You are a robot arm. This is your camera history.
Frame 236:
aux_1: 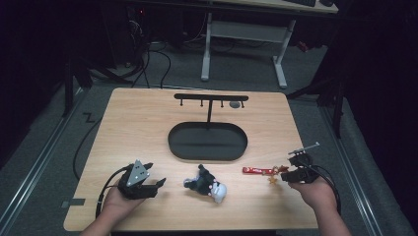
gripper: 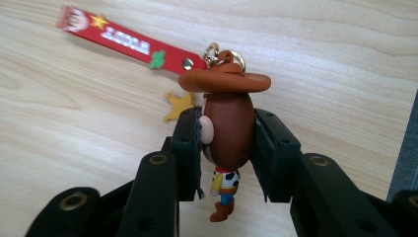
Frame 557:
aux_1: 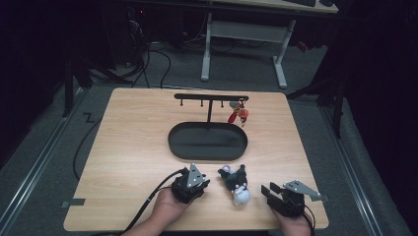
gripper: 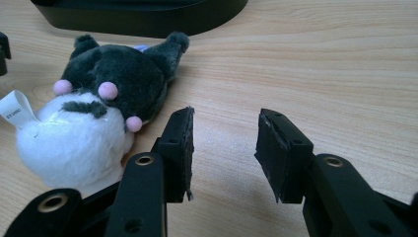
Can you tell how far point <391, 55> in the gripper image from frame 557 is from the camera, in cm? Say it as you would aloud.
Sixteen centimetres.
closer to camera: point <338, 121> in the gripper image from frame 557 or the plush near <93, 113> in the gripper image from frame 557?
The plush near <93, 113> in the gripper image from frame 557.
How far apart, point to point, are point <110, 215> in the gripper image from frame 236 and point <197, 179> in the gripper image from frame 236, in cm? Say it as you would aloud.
Three centimetres.
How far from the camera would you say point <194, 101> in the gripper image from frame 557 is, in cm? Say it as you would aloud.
Seventeen centimetres.
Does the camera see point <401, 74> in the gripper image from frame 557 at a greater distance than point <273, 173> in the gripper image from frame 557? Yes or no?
Yes.
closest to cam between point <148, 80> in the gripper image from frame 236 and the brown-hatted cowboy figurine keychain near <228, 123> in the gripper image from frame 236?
The brown-hatted cowboy figurine keychain near <228, 123> in the gripper image from frame 236.
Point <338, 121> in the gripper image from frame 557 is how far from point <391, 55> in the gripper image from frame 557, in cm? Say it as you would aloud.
Eight centimetres.
